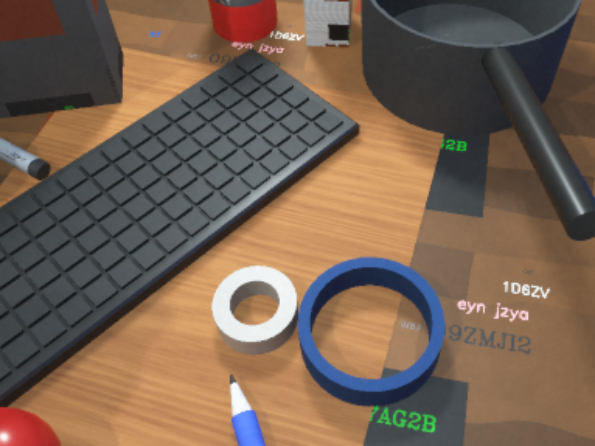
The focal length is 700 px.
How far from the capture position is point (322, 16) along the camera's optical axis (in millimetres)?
594

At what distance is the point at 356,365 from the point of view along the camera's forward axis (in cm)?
45.0

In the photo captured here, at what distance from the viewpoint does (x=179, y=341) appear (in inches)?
18.42

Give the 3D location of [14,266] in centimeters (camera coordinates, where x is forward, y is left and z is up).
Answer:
(49.1, 18.9, -2.8)

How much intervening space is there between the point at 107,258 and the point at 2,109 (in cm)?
18.6

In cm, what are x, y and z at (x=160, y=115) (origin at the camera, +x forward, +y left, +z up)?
(56.0, 10.7, 8.5)

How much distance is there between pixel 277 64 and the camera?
612mm

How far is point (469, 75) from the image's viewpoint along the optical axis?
0.497m

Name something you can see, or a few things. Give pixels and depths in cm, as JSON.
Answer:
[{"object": "pot", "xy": [477, 3], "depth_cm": 63.3}]

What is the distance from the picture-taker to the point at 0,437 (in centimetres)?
37.7

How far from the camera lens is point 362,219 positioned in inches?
20.19

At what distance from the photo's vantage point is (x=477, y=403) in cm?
43.2
